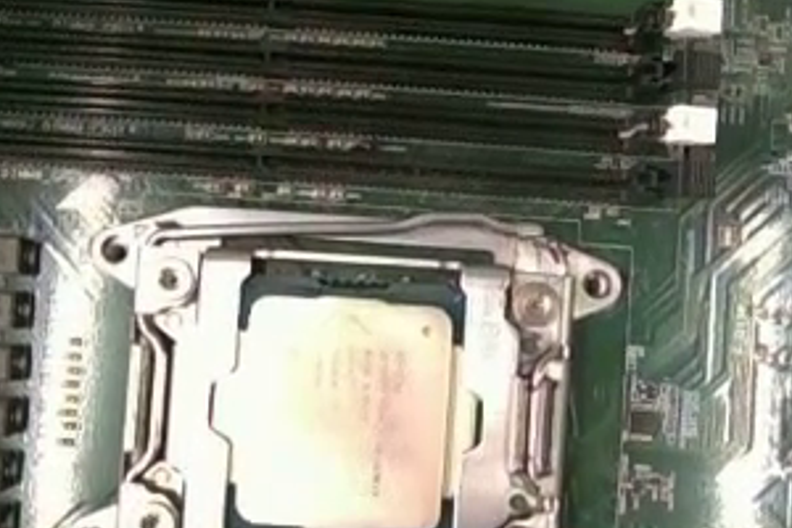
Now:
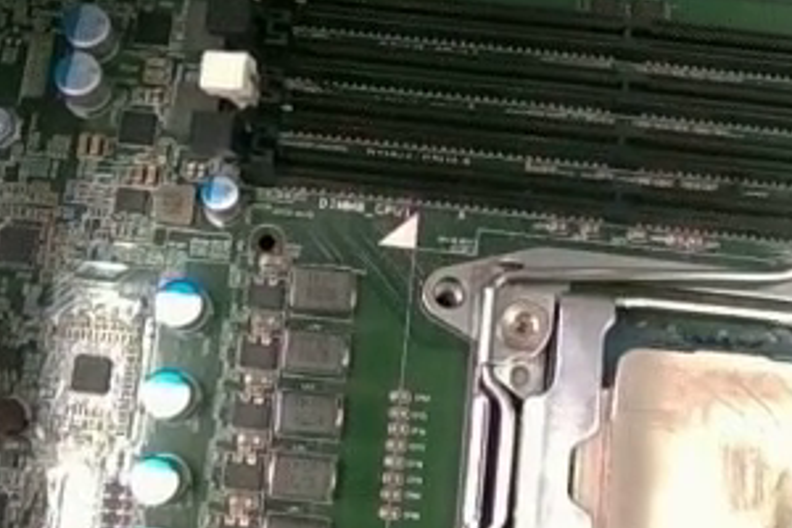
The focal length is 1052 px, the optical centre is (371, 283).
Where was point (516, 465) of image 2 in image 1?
[167, 400]
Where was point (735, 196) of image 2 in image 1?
[374, 152]
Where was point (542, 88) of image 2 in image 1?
[195, 60]
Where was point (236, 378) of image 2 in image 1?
out of view
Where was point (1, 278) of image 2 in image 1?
out of view
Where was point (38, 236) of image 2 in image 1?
out of view
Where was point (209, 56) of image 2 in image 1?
out of view
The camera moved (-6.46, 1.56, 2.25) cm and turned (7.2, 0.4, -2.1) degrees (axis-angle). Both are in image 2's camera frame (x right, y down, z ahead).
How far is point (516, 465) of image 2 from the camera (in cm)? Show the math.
Match in image 1: (167, 400)
Lens distortion: small
Corrected for the turn = (167, 400) rotated by (-7.2, -0.4, 2.1) degrees = (148, 529)
Parallax in x = 148 - 516 = -368 px
Pixels from centre = 148 - 371 = -223 px
Depth = (focal length * move right - pixels from centre * move ahead) / parallax = (1052 * (-6.46) - (-223) * 2.25) / (-368) = (-6795.92 - (-501.75)) / (-368) = -6294.17 / (-368) = 17.1 cm
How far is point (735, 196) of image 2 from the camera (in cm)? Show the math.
Match in image 1: (374, 152)
Lens distortion: small
Corrected for the turn = (374, 152) rotated by (-7.2, -0.4, 2.1) degrees = (369, 285)
Parallax in x = 369 - 735 = -366 px
Pixels from centre = 369 - 371 = -2 px
Depth = (focal length * move right - pixels from centre * move ahead) / parallax = (1052 * (-6.46) - (-2) * 2.25) / (-366) = (-6795.92 - (-4.5)) / (-366) = -6791.42 / (-366) = 18.6 cm
